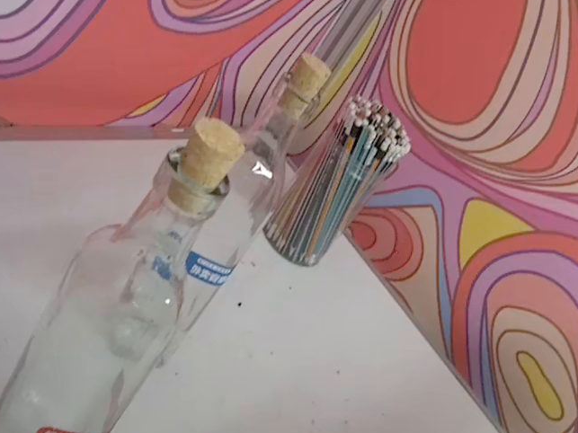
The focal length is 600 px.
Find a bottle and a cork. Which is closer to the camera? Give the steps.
Bottle: at (109, 321), depth ~ 28.1 cm
Cork: at (217, 149), depth ~ 24.7 cm
Compare the depths: 24.7 < 28.1
Closer: cork
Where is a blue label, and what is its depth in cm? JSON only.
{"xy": [210, 272], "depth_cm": 44.1}
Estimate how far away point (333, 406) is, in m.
0.59
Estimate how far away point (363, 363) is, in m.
0.67
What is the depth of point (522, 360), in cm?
79.9
